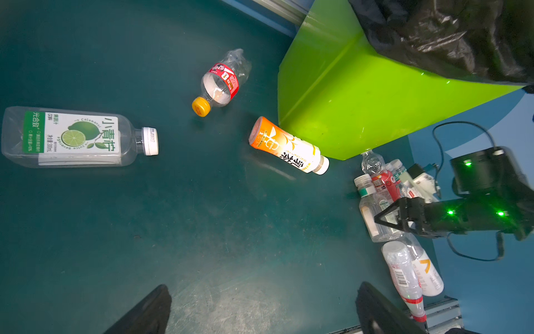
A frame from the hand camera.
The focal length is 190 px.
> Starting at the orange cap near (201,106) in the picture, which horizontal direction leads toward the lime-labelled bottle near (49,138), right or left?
left
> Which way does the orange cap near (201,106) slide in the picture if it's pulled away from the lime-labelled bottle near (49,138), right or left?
right
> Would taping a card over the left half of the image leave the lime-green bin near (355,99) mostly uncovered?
yes
